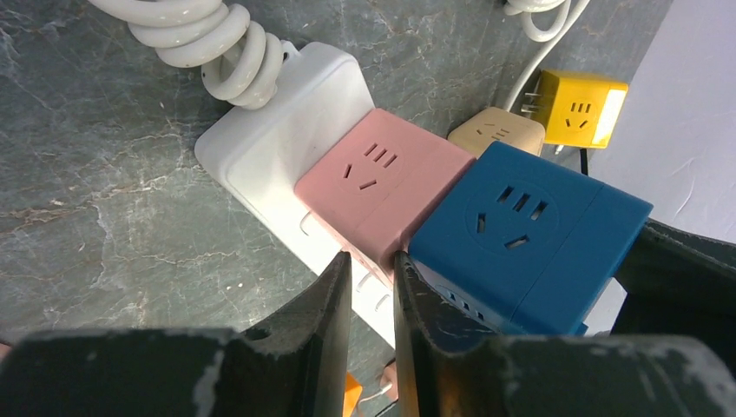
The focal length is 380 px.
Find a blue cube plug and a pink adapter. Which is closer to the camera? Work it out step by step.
Blue cube plug: at (520, 245), depth: about 12.2 cm
Pink adapter: at (377, 184), depth: about 15.5 cm
Comparison: 12.2 < 15.5
Closer: blue cube plug
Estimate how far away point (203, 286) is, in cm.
19.9
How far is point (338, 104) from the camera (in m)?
0.166
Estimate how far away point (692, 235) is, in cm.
13.8
